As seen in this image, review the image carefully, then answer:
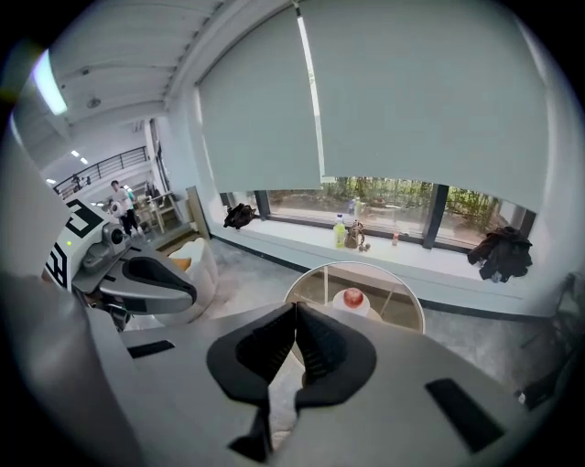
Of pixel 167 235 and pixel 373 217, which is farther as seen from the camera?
pixel 167 235

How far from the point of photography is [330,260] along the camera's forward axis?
3.855ft

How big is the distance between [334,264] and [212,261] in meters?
1.22

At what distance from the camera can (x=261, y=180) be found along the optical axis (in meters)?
1.50

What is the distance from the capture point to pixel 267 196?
1.82m

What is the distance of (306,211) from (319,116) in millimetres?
1002

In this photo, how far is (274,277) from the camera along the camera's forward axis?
1519 millimetres

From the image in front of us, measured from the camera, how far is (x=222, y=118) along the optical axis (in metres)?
1.37

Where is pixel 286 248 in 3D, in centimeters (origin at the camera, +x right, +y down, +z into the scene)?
(-6.8, 15.6, 145.6)

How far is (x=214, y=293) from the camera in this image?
133.3 cm

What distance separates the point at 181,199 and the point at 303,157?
364.8cm

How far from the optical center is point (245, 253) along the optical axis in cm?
202.6

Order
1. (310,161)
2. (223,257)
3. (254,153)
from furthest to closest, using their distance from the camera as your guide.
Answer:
(223,257)
(254,153)
(310,161)

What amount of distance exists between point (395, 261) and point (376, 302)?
44.5 centimetres

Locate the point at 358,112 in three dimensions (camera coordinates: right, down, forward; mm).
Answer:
(454, -839, 723)

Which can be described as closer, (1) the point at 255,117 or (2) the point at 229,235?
(1) the point at 255,117

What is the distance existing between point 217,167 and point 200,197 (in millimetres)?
698

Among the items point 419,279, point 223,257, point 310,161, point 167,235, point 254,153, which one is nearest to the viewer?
point 419,279

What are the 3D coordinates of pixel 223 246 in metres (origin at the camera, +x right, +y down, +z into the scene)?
(-1.227, 0.229, 2.323)

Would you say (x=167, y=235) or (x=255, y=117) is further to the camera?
(x=167, y=235)

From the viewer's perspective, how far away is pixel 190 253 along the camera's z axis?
55.36 inches

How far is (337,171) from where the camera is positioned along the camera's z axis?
1.01 meters

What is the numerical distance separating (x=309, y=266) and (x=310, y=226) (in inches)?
17.17
